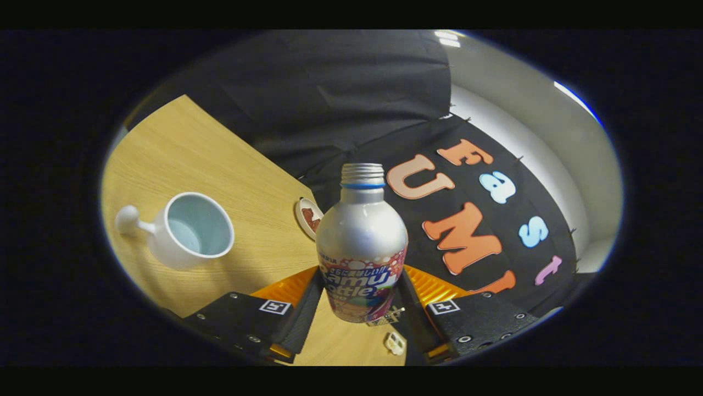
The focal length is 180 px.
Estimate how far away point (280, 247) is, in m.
0.346
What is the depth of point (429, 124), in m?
0.860
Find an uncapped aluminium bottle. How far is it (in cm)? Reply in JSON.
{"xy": [362, 236], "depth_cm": 9.9}
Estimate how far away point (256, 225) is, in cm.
30.8
